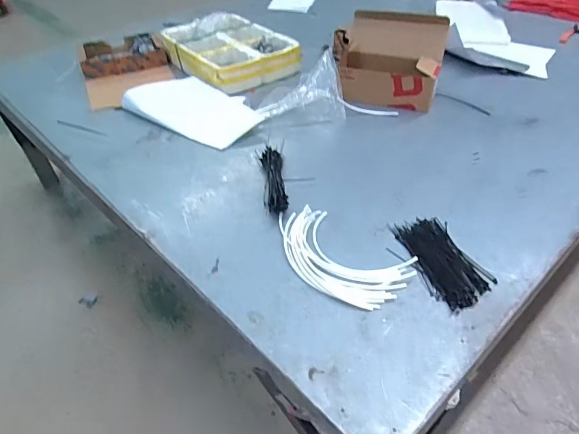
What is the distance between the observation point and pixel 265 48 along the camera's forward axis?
1087 mm

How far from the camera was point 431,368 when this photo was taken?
50.9 centimetres

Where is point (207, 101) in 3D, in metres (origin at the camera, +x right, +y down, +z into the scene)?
(-0.183, -0.260, 0.960)

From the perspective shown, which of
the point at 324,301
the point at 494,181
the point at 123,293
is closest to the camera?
the point at 324,301

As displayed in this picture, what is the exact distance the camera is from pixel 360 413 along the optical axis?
0.472 meters

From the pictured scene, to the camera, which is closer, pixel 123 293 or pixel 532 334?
pixel 532 334

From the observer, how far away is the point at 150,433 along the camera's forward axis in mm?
877

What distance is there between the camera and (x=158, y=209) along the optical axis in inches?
28.87

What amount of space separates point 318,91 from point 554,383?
0.794 m

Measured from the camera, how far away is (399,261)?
629 mm

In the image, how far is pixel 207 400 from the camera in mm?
917

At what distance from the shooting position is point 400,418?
1.526ft

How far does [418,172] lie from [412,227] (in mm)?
163

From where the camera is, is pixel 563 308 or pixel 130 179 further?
pixel 563 308

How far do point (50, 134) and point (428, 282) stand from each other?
0.818m

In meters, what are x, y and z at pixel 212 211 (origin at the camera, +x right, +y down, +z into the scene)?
(-0.132, -0.009, 0.727)

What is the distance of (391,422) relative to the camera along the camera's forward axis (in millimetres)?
463

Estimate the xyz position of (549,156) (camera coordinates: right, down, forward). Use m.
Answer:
(0.488, -0.113, 0.802)

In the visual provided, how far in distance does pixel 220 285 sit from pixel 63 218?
97.0 centimetres

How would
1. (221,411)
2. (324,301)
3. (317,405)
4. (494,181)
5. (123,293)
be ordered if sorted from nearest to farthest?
(317,405) → (324,301) → (494,181) → (221,411) → (123,293)

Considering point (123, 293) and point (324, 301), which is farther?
point (123, 293)

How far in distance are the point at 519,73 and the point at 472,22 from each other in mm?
326

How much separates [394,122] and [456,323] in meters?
0.507
